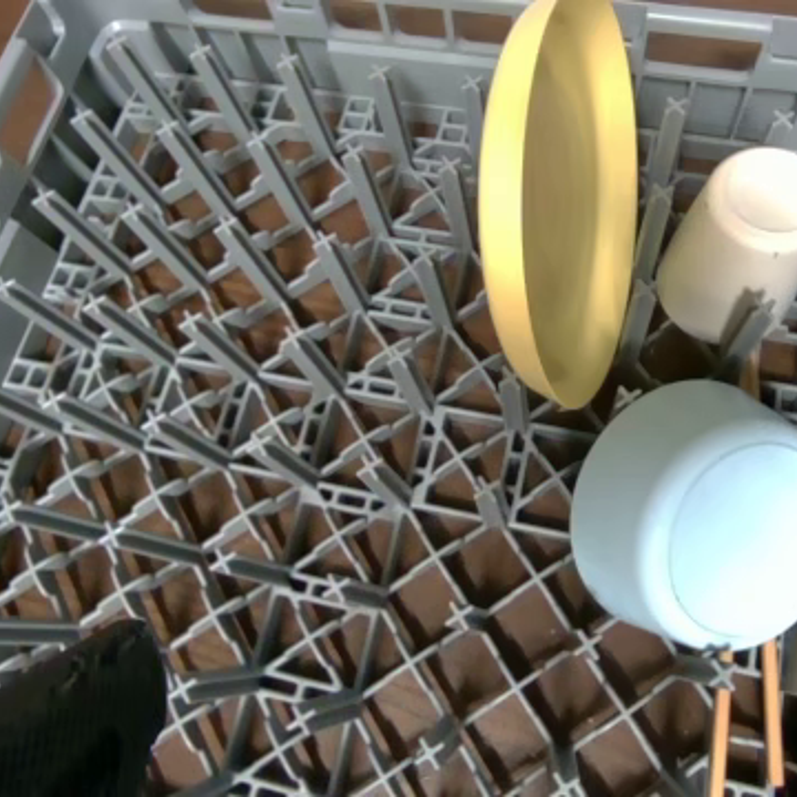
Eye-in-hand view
Measuring sideways from the yellow plate at 556,202, which edge of the frame, left or right, could a ruler reach in the shortest distance?
right
Is the horizontal gap from the white bowl at 705,508 to the left edge bigger than half the image width?
yes
